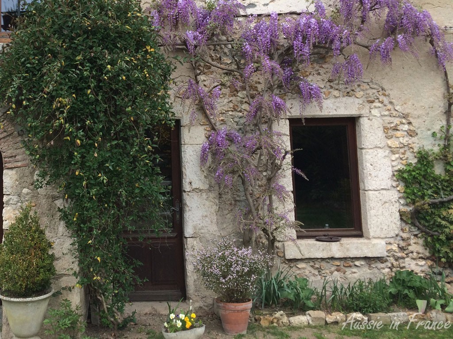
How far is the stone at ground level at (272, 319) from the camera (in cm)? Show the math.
Edge pixels: (256, 319), (288, 318)
Actual size ~ 29.8 cm
Apparent size = sqrt((288 - 256)**2 + (319 - 318)**2) = 32 px
Focal length ~ 380 px
Distance from the camera = focal length * actual size / apparent size = 380 * 29.8 / 32 = 353.9 cm
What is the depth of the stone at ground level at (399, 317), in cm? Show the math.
Edge pixels: (390, 317), (408, 317)
Actual size ~ 17.3 cm
Apparent size = 408 - 390 = 18 px
Distance from the camera = focal length * actual size / apparent size = 380 * 17.3 / 18 = 365.2 cm
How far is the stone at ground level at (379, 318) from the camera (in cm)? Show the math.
Edge pixels: (367, 315), (391, 320)
Actual size ~ 22.9 cm
Apparent size = sqrt((391 - 367)**2 + (320 - 315)**2) = 25 px
Distance from the camera = focal length * actual size / apparent size = 380 * 22.9 / 25 = 348.1 cm
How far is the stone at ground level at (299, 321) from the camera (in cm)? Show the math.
Edge pixels: (289, 322), (307, 320)
Actual size ~ 17.2 cm
Apparent size = sqrt((307 - 289)**2 + (322 - 320)**2) = 18 px
Distance from the camera = focal length * actual size / apparent size = 380 * 17.2 / 18 = 363.1 cm
